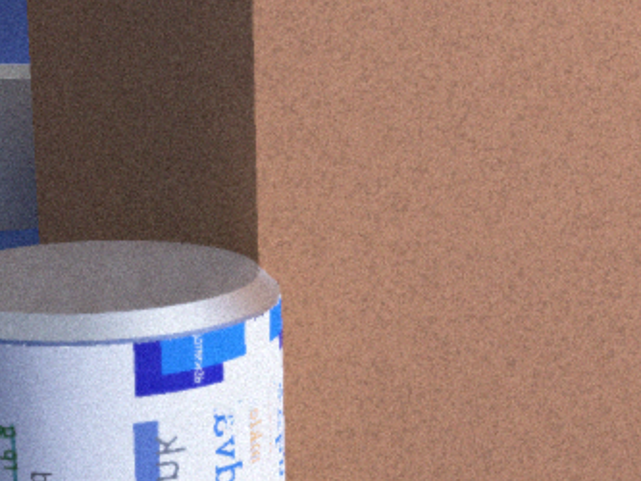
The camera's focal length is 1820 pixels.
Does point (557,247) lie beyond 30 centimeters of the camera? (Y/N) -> Y
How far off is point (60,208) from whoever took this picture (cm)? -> 69.9
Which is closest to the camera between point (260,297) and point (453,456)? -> point (260,297)
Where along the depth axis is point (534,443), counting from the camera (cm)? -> 41.0
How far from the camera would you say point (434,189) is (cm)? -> 39.2
